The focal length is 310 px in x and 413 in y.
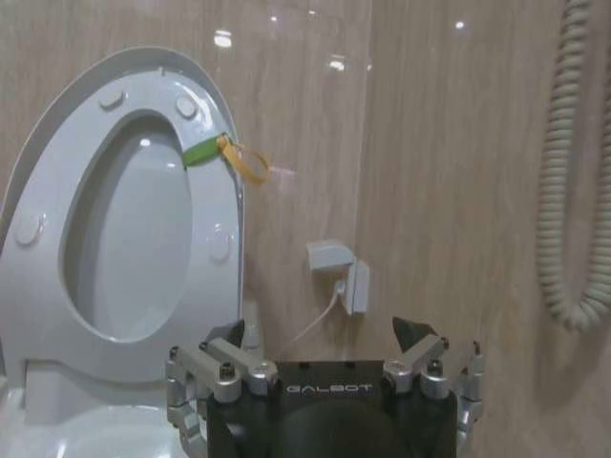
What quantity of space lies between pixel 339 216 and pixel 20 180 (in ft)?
2.275

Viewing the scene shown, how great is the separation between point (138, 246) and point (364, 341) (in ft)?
1.813

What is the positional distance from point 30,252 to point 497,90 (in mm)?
689

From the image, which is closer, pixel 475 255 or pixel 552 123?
pixel 552 123

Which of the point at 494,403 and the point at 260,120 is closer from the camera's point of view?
the point at 494,403

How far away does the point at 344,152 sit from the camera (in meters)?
0.899

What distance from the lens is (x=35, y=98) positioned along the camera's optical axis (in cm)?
78.7

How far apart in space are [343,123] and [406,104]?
0.940 ft

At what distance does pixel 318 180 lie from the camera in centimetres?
89.6

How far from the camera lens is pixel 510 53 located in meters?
0.362

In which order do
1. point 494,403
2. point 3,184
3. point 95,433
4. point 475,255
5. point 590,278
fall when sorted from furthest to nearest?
point 3,184 > point 95,433 > point 475,255 > point 494,403 > point 590,278

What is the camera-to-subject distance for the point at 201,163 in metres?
0.536

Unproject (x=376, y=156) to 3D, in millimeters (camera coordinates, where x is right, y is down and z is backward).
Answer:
(174, -145, -779)

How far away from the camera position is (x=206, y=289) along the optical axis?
502 millimetres

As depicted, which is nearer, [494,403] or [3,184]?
[494,403]

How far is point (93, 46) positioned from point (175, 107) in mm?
445

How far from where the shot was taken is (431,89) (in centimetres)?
53.0

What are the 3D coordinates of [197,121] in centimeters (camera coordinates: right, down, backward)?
(-19.7, -15.0, -55.0)

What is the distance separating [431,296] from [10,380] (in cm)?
69.3

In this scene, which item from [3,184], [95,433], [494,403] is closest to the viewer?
[494,403]

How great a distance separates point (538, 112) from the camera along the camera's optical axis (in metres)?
0.318

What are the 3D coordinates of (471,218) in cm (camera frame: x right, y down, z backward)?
(21.9, -1.5, -41.1)

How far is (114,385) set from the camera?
0.522 metres
